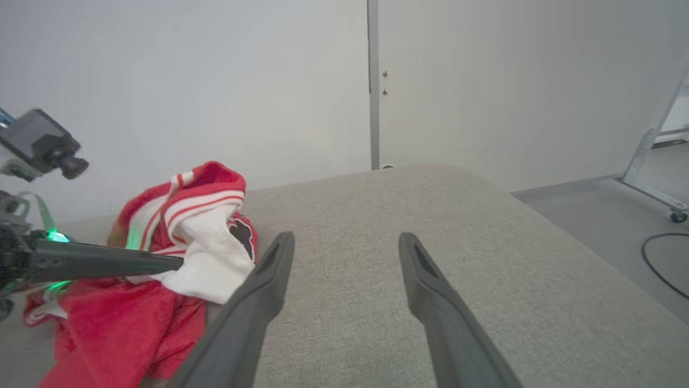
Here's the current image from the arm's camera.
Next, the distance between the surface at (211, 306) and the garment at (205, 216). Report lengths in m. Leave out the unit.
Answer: 0.08
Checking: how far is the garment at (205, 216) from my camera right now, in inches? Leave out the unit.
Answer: 7
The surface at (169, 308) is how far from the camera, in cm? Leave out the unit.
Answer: 18
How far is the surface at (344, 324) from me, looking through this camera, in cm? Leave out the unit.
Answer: 20
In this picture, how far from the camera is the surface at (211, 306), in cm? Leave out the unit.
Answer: 21
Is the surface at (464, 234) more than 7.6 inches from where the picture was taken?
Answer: Yes
